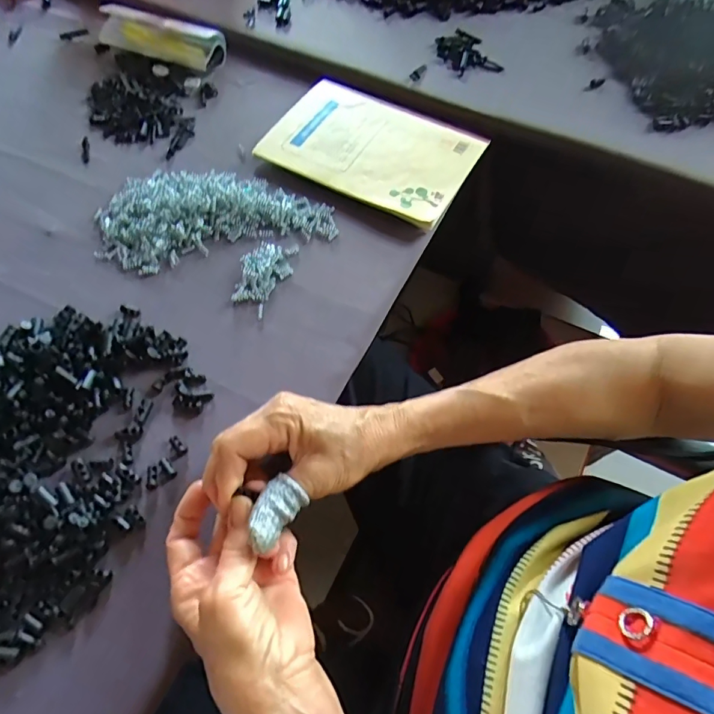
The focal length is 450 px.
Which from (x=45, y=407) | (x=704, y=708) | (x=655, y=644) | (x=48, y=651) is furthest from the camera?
(x=45, y=407)

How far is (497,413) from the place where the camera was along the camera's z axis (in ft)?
1.02

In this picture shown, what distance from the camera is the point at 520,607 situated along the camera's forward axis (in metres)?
0.28

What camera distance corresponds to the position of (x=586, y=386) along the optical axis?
31.6cm

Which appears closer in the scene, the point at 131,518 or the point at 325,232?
the point at 131,518

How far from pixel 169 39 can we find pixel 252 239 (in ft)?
1.10

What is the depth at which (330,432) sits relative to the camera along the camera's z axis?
27.7 centimetres

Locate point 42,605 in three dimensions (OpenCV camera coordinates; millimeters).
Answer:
(-202, 160, 291)

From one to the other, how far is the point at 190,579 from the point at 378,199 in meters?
0.35

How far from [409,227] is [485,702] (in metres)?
0.36

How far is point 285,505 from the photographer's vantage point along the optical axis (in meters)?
0.26

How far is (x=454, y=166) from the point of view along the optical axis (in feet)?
1.51

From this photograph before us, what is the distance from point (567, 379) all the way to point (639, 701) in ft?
0.61

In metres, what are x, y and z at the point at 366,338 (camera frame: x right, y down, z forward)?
(0.008, -0.016, 0.374)

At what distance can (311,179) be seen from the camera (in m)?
0.46

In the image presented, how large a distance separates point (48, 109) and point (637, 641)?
720mm

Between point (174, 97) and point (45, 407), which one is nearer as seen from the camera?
point (45, 407)

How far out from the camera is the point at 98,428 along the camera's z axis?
348 millimetres

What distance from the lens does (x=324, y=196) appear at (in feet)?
1.48

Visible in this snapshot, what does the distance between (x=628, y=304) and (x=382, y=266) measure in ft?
1.48

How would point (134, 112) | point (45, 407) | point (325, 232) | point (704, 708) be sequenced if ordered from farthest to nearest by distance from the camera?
point (134, 112), point (325, 232), point (45, 407), point (704, 708)

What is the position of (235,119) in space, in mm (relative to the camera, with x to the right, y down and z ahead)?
(-139, -271, 519)

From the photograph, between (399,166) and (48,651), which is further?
(399,166)
